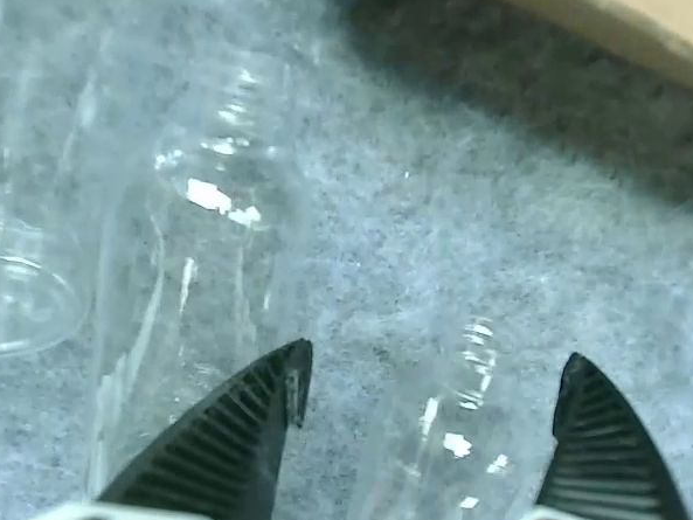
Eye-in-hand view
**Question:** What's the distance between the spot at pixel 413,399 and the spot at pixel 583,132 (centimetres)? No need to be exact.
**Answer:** 8

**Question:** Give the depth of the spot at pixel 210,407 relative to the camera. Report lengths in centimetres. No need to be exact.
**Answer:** 10

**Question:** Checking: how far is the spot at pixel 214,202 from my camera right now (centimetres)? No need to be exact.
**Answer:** 13

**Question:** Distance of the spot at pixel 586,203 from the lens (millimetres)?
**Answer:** 127

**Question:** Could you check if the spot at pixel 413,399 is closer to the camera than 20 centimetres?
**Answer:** yes

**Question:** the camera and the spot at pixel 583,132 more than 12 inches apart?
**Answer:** no

